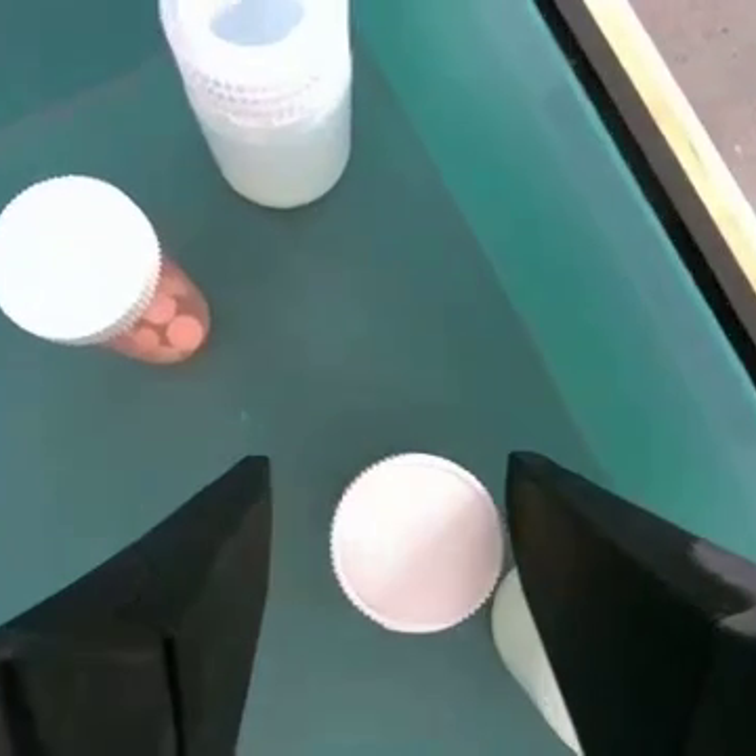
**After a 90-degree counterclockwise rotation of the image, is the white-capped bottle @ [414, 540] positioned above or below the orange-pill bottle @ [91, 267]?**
Above.

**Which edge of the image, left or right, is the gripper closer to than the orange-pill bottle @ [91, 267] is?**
Right.

